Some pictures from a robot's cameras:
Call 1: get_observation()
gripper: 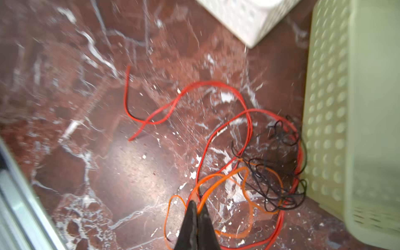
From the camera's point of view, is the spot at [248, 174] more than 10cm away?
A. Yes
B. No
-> A
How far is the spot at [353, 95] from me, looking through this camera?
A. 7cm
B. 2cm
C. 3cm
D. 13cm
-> D
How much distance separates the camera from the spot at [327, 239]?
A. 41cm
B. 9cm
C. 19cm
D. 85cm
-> C
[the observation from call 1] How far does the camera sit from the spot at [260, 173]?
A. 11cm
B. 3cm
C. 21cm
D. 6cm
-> C
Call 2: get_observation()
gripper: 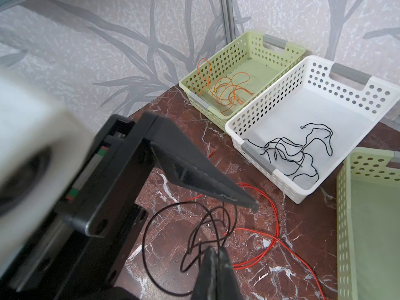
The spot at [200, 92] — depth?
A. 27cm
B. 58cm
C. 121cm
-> B
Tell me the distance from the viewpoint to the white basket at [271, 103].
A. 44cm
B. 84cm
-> A
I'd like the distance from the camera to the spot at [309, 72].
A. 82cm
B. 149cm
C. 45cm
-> C
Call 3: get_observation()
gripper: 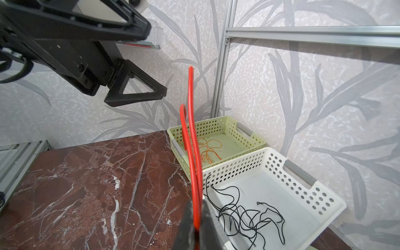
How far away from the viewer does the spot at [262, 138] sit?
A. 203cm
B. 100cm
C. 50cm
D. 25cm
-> C
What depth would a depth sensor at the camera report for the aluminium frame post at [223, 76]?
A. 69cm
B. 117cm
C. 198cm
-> A
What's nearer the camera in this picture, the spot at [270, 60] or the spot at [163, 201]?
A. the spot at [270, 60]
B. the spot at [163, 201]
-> B
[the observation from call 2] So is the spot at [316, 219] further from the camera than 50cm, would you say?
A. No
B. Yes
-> A
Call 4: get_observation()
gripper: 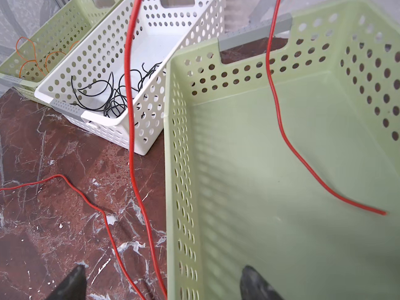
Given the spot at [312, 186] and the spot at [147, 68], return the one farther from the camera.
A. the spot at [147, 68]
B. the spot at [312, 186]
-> A
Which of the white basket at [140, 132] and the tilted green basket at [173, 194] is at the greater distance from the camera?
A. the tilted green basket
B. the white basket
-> B
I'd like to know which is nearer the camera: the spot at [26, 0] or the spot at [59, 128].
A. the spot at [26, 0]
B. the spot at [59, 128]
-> B
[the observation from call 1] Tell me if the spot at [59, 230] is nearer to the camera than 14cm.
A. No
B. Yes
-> A
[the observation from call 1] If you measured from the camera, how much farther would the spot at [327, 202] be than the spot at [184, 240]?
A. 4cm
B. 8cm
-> B
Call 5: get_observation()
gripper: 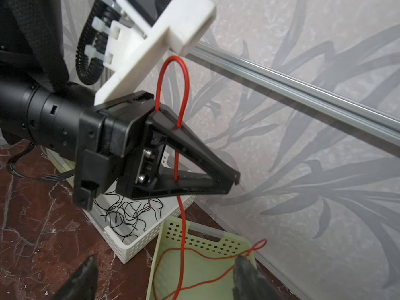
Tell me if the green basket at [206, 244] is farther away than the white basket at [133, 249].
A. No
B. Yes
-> B
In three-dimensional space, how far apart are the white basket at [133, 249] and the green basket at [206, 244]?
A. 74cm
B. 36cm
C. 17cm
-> C
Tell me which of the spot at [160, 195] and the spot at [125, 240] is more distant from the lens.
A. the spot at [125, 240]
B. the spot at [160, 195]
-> A
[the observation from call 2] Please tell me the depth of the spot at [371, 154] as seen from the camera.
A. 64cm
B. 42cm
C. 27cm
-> C
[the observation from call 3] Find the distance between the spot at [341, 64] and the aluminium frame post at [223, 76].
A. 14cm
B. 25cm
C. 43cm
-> C
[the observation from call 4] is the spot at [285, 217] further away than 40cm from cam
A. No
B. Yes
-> A
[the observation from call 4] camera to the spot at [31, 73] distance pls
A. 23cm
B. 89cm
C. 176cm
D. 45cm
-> D
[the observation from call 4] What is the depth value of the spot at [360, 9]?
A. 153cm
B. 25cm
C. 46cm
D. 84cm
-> B
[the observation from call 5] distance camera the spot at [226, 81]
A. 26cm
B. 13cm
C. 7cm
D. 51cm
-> D
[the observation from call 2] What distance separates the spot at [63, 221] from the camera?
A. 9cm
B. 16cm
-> A
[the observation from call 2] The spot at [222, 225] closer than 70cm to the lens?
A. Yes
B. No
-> A
